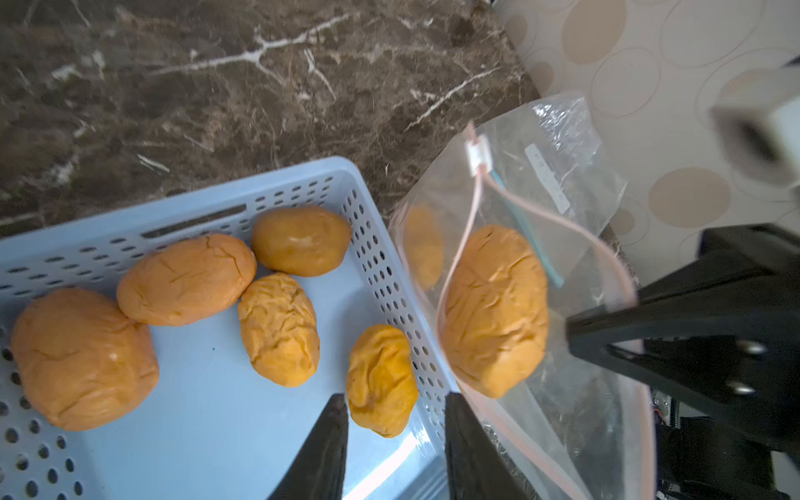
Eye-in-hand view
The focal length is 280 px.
<question>Is the separation between the wrinkled potato at (496, 313) and the tool tip below 1 in?</question>
<answer>No</answer>
<question>fingers to the basket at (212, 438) how far</question>
<answer>About 8.6 in from the basket.</answer>
